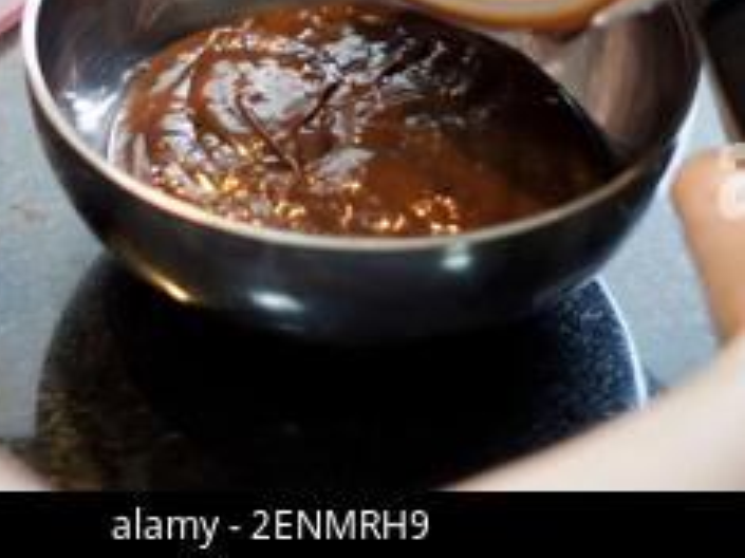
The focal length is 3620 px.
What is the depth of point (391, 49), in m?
0.995
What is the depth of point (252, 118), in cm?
96.0
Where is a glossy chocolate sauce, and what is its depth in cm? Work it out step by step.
Pixel: (353, 125)
Edges: (118, 112), (607, 150)
Size in the image = √((607 − 118)² + (150 − 112)²) = 490 px
Actual size ≈ 13.0 cm
Depth = focal length × actual size / size in the image = 3620 × 13.0 / 490 = 96.0 cm
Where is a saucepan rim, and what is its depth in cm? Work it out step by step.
Pixel: (283, 233)
Edges: (23, 36), (619, 194)
Size in the image = √((619 − 23)² + (194 − 36)²) = 617 px
Actual size ≈ 15.5 cm
Depth = focal length × actual size / size in the image = 3620 × 15.5 / 617 = 90.9 cm
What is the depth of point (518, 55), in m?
0.994
